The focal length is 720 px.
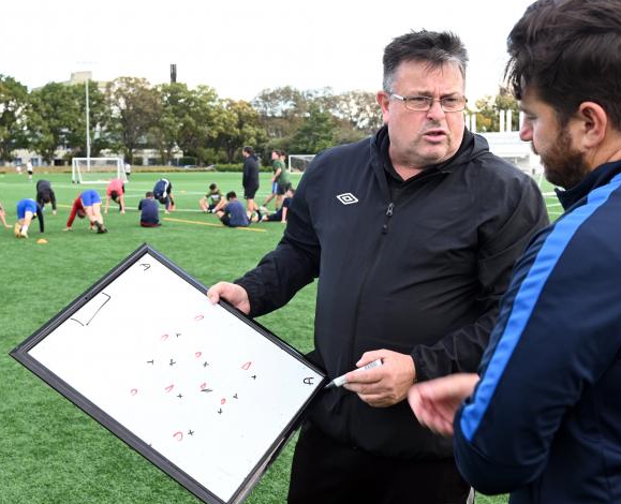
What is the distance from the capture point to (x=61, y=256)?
474 inches

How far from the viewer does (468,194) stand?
229cm

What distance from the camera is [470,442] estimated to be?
1292mm

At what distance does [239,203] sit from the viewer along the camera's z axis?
1656cm

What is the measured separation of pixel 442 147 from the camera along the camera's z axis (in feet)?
7.84

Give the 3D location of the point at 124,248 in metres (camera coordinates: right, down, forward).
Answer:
(-3.38, -0.07, 13.22)

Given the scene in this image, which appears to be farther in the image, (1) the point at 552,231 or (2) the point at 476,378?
(2) the point at 476,378

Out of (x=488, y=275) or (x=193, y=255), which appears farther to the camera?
(x=193, y=255)

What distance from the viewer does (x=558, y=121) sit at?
52.7 inches

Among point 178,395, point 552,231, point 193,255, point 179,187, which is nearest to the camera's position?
point 552,231

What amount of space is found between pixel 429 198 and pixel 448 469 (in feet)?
2.93

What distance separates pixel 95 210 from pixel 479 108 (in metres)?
69.4

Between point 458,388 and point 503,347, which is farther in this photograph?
point 458,388

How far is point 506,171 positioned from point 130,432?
140 centimetres

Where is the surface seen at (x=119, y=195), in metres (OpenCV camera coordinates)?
(-5.30, -1.56, 20.17)

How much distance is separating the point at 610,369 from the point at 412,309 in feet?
3.61

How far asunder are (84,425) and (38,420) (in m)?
0.32

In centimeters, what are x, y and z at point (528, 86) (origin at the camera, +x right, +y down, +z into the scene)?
(41, -32, 137)

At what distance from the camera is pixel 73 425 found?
15.9 ft

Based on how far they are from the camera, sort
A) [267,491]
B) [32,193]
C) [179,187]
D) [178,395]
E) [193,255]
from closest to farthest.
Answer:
[178,395], [267,491], [193,255], [32,193], [179,187]

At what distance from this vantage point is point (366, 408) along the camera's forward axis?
2343mm

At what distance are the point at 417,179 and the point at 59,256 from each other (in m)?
10.7

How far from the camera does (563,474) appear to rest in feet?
4.27
